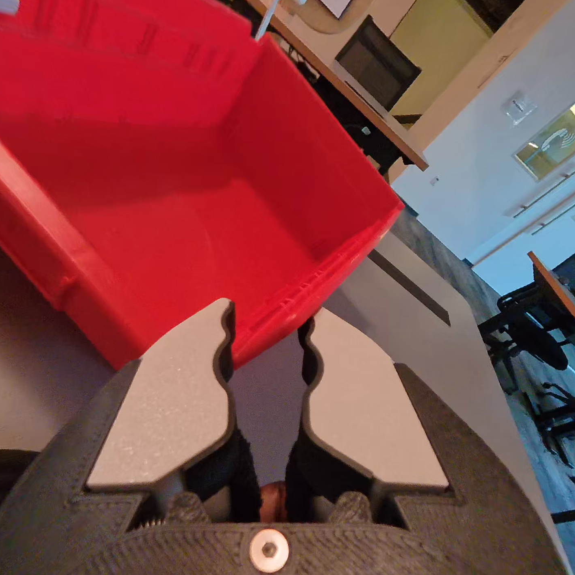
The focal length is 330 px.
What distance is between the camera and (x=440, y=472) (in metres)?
0.06

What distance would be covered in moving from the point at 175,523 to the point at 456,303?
2.223 feet

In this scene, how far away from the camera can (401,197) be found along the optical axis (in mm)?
4682

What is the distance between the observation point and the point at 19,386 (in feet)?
0.42

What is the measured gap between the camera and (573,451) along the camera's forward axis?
268.2 cm

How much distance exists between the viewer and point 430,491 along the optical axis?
0.06 m

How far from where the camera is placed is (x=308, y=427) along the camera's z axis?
0.07 meters

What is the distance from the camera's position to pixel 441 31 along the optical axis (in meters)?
5.13

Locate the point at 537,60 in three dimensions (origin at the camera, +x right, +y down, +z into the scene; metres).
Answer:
(2.486, -2.209, 3.783)

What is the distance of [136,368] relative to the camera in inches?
3.36

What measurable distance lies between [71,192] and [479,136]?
15.996ft

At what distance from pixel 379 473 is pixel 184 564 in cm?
3.9

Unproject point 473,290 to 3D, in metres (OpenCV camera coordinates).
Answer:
(2.235, 0.112, 4.160)

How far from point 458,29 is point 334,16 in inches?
237.54

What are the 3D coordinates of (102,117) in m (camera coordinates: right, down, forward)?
(-0.134, -0.117, 0.243)

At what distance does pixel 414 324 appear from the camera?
1.455ft
